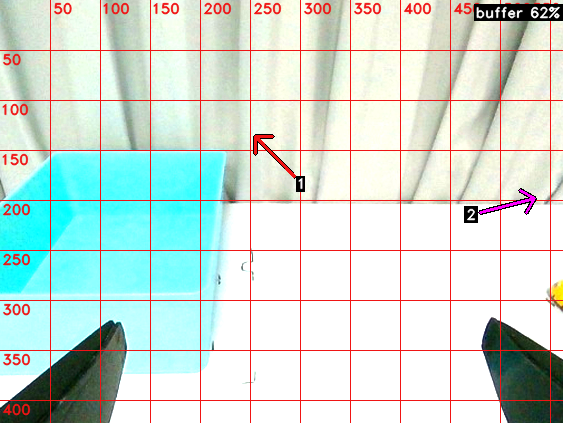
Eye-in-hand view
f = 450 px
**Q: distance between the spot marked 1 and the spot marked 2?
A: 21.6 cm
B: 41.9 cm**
B

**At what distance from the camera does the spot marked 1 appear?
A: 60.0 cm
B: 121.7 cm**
A

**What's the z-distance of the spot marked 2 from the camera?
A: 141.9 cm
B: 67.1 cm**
B

